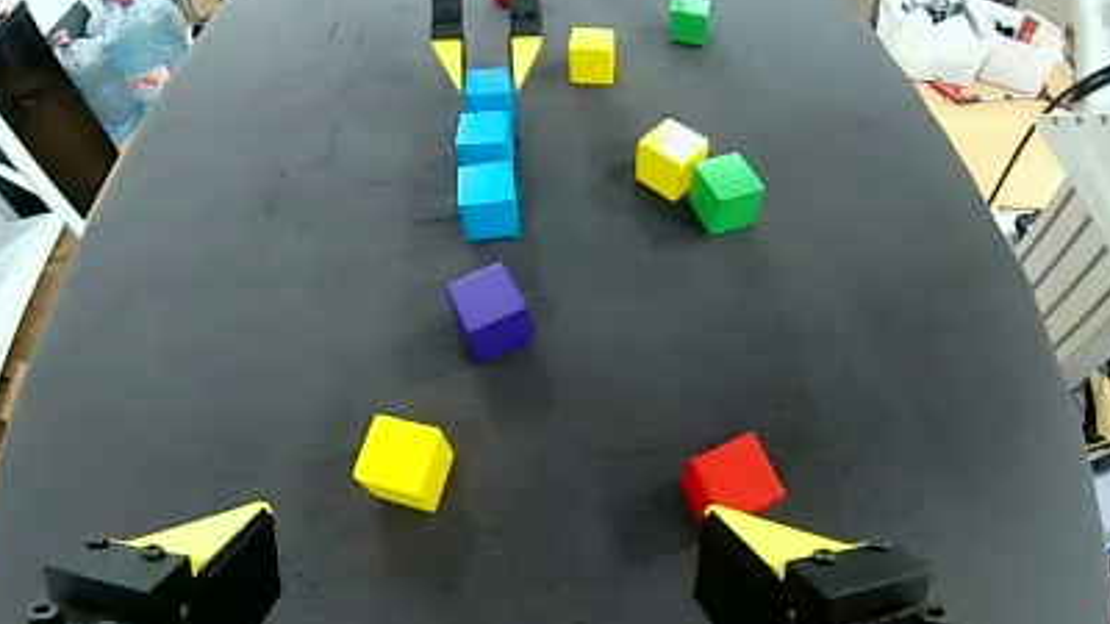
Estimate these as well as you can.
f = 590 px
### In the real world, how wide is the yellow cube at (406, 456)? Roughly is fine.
about 4 centimetres

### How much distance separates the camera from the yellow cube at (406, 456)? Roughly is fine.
about 23 centimetres

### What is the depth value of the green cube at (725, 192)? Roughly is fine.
about 29 centimetres

